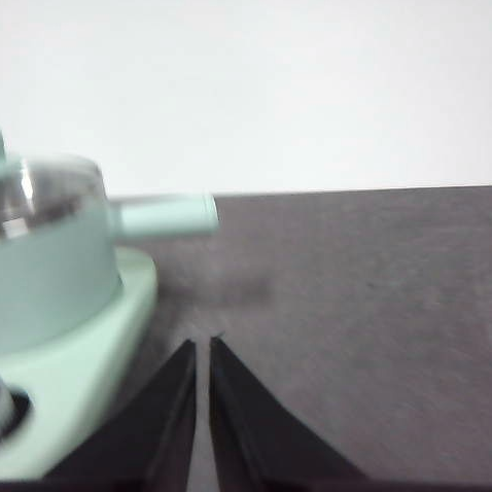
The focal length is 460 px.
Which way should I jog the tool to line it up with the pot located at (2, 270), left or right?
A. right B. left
B.
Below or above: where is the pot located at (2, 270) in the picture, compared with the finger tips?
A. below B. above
B.
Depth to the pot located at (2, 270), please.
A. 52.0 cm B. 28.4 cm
B.
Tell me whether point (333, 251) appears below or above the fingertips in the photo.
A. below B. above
B.
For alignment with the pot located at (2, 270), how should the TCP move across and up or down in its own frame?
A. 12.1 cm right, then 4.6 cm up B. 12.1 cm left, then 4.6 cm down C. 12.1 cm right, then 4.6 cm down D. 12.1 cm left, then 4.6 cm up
B.
